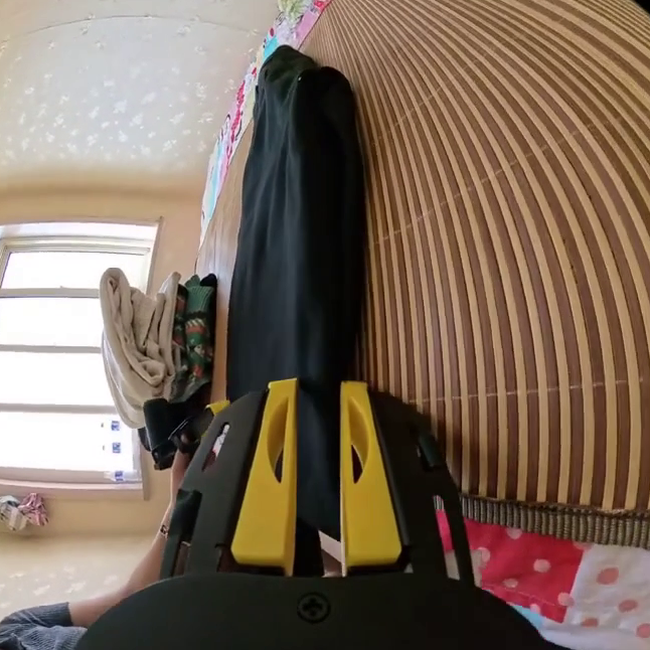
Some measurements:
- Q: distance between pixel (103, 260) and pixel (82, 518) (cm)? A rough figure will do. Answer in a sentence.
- Pixel (103, 260) and pixel (82, 518) are 174 cm apart.
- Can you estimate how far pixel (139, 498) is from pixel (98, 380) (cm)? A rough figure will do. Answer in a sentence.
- The vector from pixel (98, 380) to pixel (139, 498) has a length of 79 cm.
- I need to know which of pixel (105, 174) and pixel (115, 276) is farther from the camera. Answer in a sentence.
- Of pixel (105, 174) and pixel (115, 276), the more remote from the camera is pixel (105, 174).
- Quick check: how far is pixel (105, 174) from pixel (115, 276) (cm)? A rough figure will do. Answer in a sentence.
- Measured in 3D, the distance from pixel (105, 174) to pixel (115, 276) is 157 cm.
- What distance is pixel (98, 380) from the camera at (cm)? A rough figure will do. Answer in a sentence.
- The camera's distance to pixel (98, 380) comes out to 142 cm.
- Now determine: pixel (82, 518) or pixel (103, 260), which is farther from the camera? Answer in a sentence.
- When pixel (82, 518) and pixel (103, 260) are compared by camera distance, the farther is pixel (103, 260).
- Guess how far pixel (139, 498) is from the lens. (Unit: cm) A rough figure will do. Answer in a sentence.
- The z-distance from the camera to pixel (139, 498) is 124 cm.
